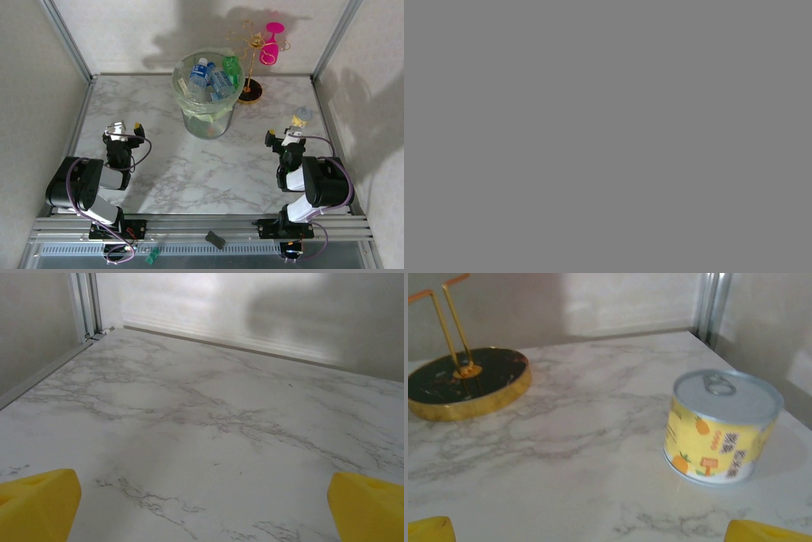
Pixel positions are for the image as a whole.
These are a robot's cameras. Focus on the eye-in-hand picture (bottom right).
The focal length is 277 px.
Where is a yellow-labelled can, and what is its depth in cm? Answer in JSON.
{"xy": [721, 429], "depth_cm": 17.9}
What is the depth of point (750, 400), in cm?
19.3
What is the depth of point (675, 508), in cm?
19.8
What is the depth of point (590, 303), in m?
0.446
